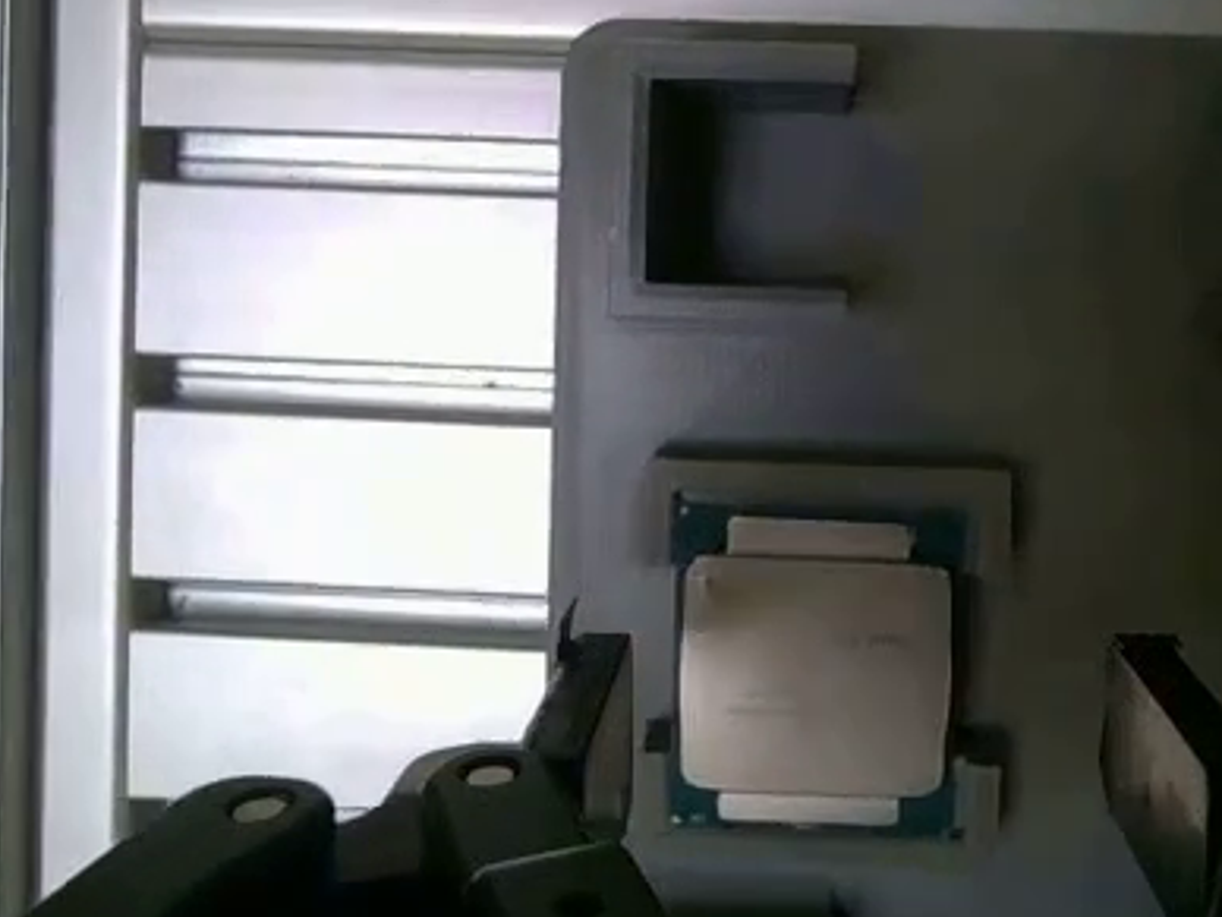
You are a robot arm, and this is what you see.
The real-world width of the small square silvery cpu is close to 0.042 m.
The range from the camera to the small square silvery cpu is 0.194 m.
